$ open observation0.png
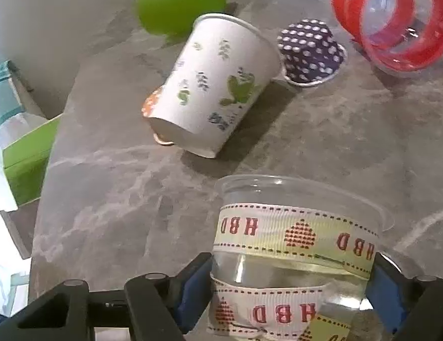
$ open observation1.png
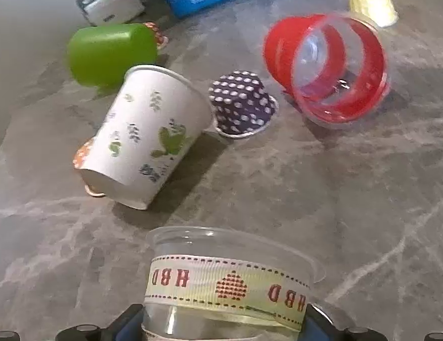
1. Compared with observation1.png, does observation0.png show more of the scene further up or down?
down
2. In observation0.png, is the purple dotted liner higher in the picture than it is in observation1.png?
yes
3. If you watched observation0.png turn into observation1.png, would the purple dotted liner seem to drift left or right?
left
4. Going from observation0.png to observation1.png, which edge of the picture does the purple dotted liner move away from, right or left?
right
